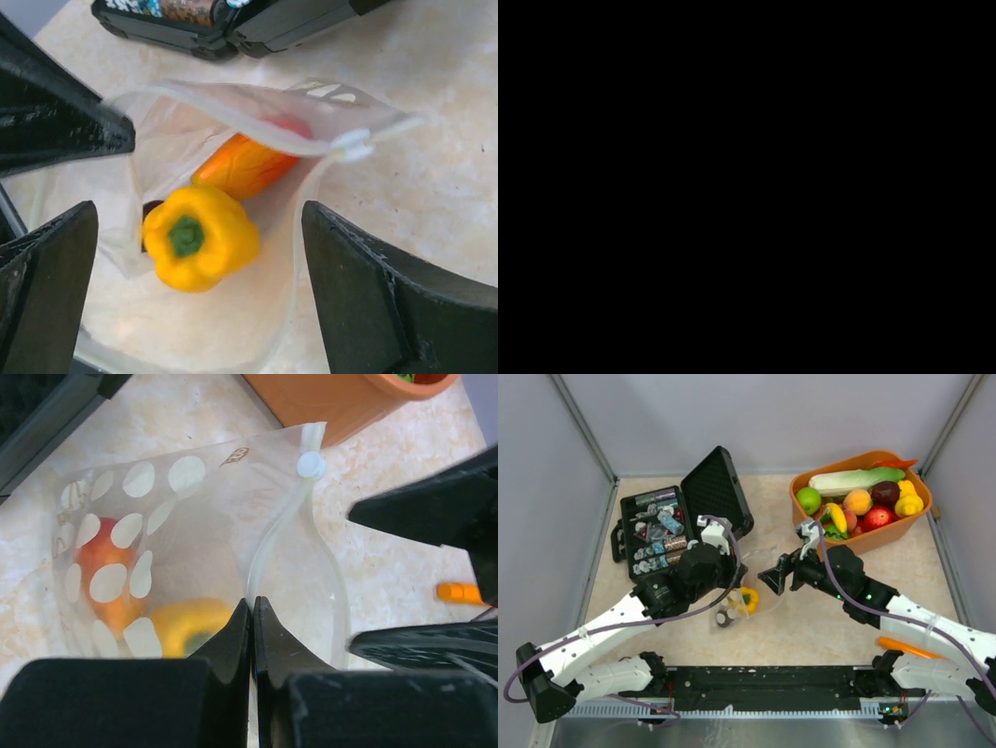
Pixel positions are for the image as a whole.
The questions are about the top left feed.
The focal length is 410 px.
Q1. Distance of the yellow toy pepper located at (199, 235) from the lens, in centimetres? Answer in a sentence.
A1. From the lens, the yellow toy pepper located at (199, 235) is about 27.0 cm away.

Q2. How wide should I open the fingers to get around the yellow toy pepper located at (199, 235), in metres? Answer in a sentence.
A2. From the image, the width of the yellow toy pepper located at (199, 235) is estimated at 0.071 m.

